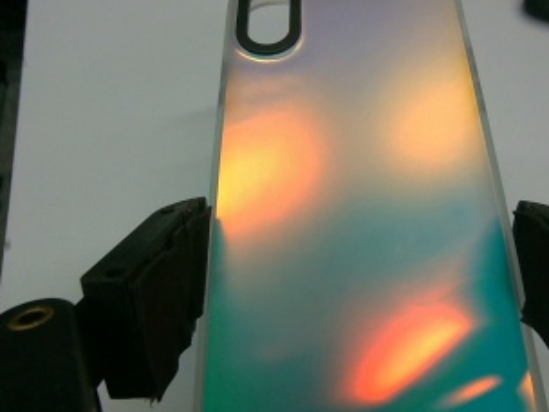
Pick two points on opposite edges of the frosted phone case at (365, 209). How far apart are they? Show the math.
Actual size ~ 6.2 cm
Opposite edges: (215, 209), (501, 209)
Size in the image = 501 - 215 = 286 px
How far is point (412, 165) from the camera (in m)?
0.09
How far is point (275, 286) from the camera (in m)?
0.08
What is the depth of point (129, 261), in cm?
6.8
